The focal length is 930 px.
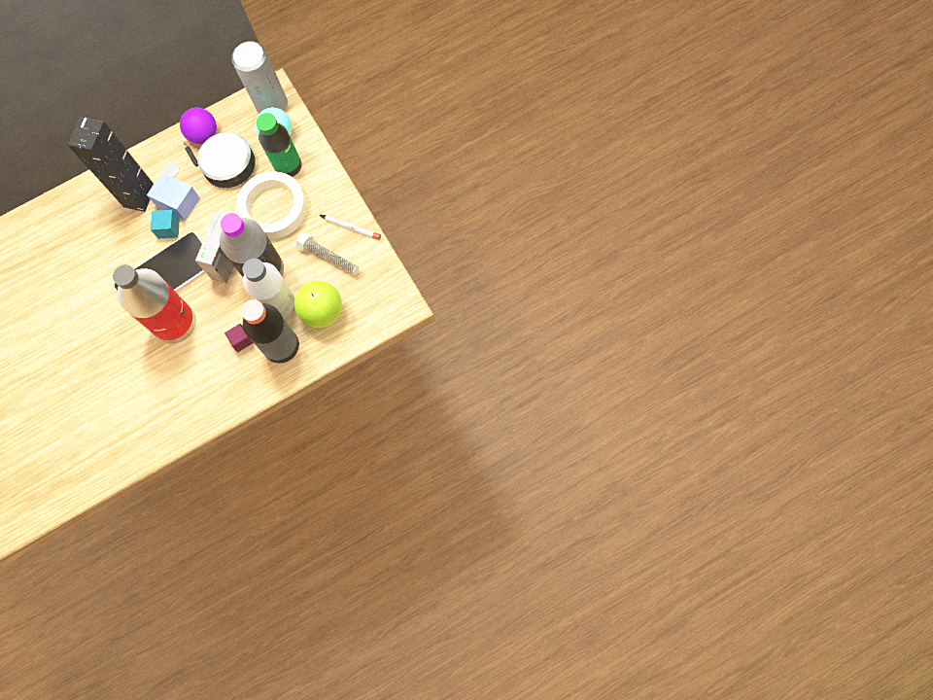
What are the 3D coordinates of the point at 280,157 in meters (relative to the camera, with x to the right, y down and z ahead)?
(-0.283, -0.292, 1.418)

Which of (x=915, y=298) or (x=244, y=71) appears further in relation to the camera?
(x=915, y=298)

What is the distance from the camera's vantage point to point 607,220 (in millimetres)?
2170

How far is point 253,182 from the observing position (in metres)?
1.45

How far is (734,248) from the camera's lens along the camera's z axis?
6.966 feet

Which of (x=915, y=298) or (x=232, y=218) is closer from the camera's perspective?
(x=232, y=218)

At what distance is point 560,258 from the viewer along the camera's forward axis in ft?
7.05

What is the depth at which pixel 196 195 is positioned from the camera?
1463 mm

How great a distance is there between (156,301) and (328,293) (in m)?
0.24

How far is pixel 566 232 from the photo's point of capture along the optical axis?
2.17 metres

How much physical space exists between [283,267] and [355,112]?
3.315 ft

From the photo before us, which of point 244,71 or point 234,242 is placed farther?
point 244,71

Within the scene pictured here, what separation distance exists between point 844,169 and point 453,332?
38.79 inches

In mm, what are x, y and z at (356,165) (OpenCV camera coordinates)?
(-268, -448, 2268)

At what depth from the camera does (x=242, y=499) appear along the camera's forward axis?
2.02 metres

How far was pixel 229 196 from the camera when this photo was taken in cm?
147.2

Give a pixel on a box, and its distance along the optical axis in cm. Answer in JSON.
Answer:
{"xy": [111, 162], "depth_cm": 135.2}

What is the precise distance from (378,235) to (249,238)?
208mm
